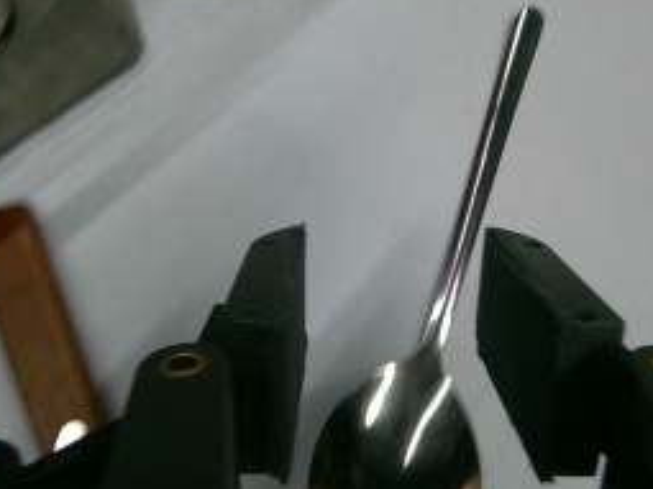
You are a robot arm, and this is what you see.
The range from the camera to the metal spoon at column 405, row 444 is 10.8 centimeters.
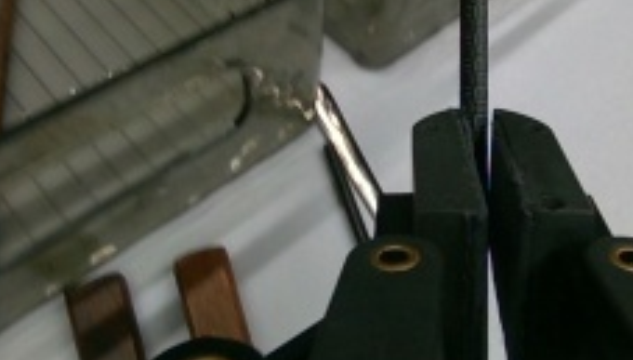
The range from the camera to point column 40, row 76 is 24.2 centimeters.
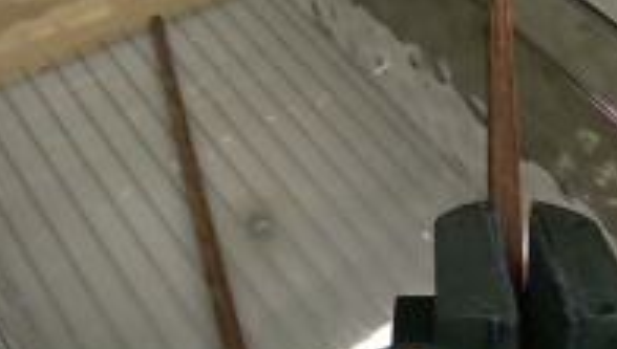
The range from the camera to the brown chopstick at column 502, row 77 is 11.6 centimeters.
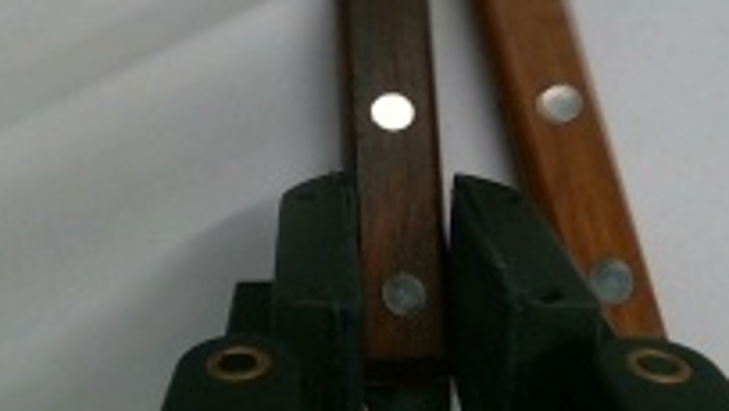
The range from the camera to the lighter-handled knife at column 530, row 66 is 11.8 centimeters.
